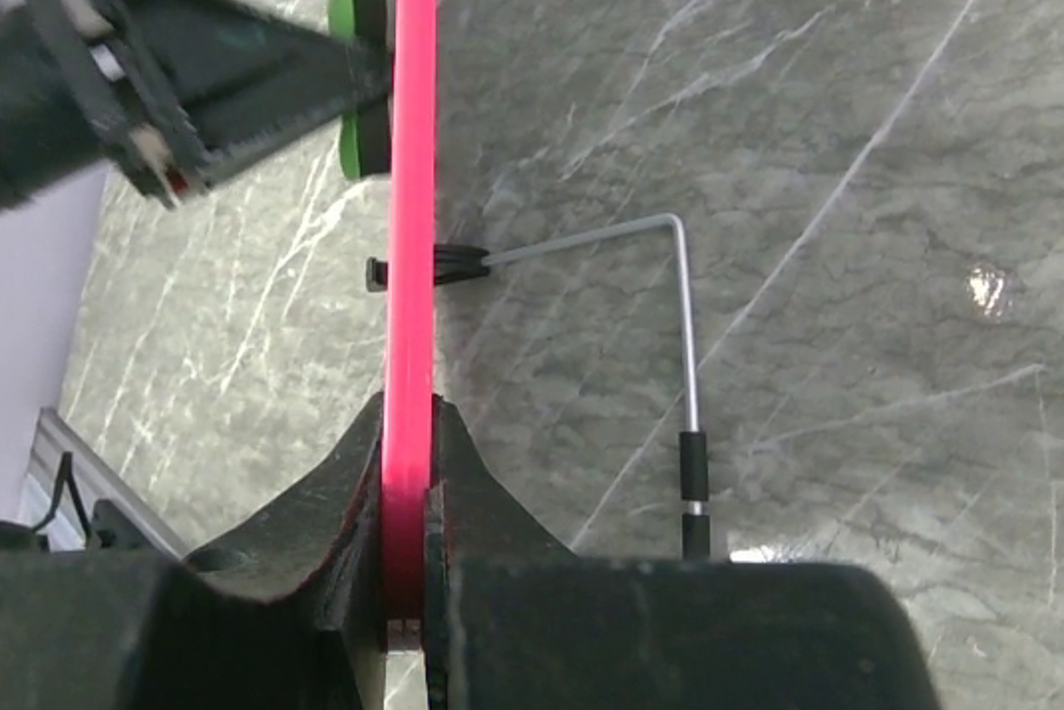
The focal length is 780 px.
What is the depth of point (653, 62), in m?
0.34
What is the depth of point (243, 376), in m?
0.55
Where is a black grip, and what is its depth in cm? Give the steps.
Position in the image: (695, 462)
Edge pixels: (695, 432), (695, 500)
Size in the image = 500 - 432 = 68 px
Real size ≈ 2.6 cm
Depth = focal length · real size / size in the image = 780 · 2.6 / 68 = 29.8 cm
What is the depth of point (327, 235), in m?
0.50
